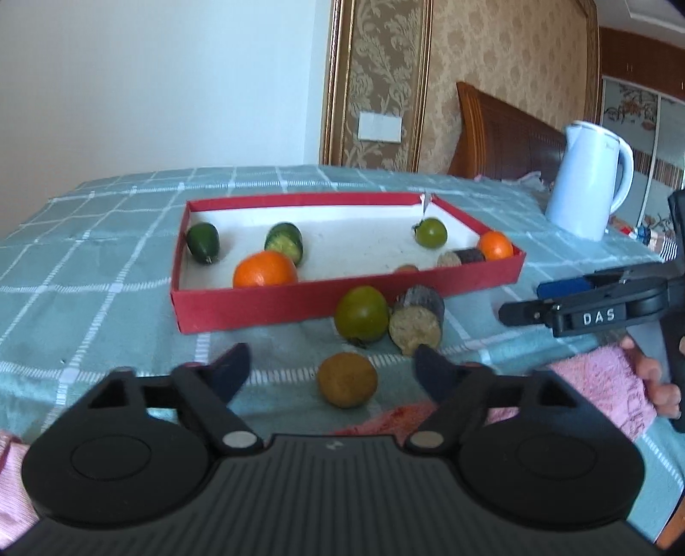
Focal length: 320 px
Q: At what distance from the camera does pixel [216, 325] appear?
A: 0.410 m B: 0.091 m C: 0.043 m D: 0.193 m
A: D
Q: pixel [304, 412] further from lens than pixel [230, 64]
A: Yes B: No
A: B
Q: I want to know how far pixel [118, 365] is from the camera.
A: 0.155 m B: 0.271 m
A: A
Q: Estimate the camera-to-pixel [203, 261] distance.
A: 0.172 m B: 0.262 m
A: B
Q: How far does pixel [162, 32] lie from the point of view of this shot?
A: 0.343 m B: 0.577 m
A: B
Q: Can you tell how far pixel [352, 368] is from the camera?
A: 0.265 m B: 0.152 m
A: B
